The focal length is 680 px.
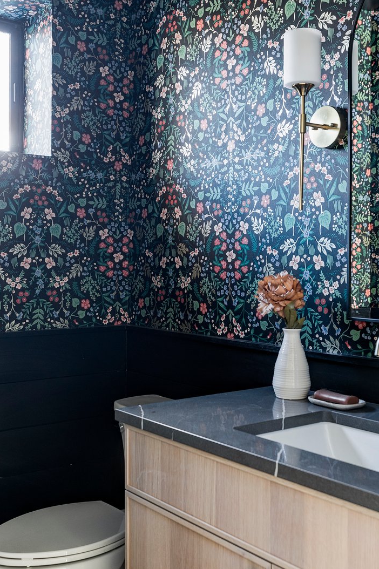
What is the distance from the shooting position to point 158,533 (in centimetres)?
170

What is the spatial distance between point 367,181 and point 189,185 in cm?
84

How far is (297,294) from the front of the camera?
1.92m

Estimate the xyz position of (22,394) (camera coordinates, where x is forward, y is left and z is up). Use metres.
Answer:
(2.62, 0.63, -0.41)

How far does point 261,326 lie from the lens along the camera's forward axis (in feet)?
7.35

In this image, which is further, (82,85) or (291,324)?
(82,85)

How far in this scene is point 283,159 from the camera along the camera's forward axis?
2.14 m

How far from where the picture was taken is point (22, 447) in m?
2.62

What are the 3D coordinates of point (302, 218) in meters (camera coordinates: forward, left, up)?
(2.07, -0.34, 0.20)

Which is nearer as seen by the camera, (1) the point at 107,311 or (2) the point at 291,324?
(2) the point at 291,324

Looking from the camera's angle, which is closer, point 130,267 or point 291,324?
point 291,324

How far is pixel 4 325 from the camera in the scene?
259cm

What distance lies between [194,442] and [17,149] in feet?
5.74

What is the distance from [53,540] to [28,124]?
163 cm

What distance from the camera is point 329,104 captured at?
77.8 inches

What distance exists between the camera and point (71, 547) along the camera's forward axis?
204 centimetres

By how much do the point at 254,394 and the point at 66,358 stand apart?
1.00 metres

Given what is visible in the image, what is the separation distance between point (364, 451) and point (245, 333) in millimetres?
730

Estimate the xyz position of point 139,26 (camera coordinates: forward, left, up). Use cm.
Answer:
(285, 21, 109)

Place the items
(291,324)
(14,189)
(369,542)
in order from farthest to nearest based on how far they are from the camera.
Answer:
(14,189), (291,324), (369,542)

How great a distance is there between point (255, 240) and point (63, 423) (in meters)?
1.10

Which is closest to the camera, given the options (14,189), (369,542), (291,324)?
(369,542)

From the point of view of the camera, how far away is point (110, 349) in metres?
2.86
